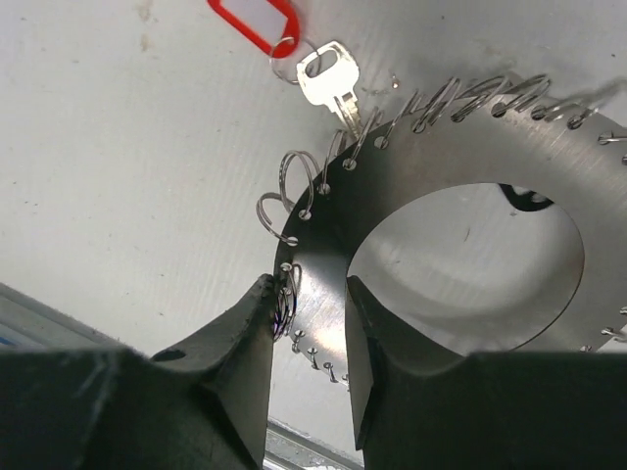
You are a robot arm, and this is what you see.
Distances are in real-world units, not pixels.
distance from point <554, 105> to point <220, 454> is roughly 11.8 cm
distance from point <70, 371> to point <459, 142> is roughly 10.8 cm
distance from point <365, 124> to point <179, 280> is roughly 13.9 cm
